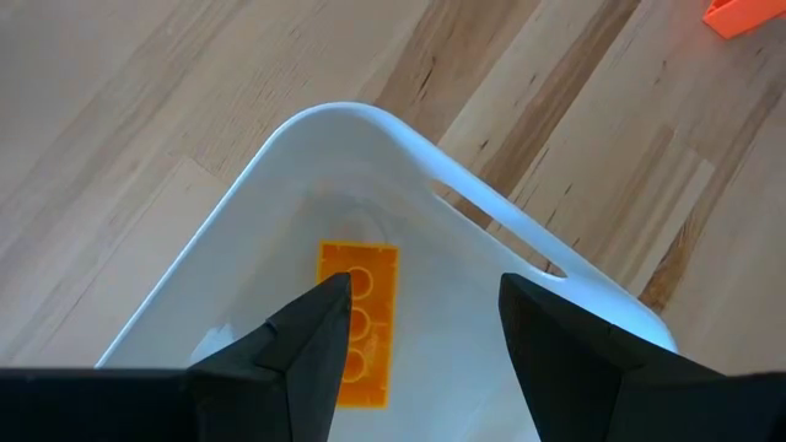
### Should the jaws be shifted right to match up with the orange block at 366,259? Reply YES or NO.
NO

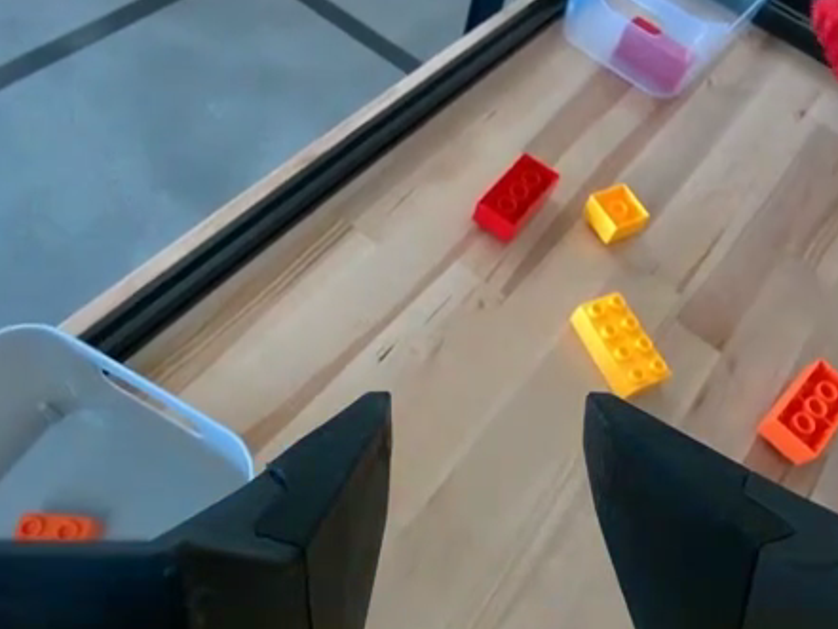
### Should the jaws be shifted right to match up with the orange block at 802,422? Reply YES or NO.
YES

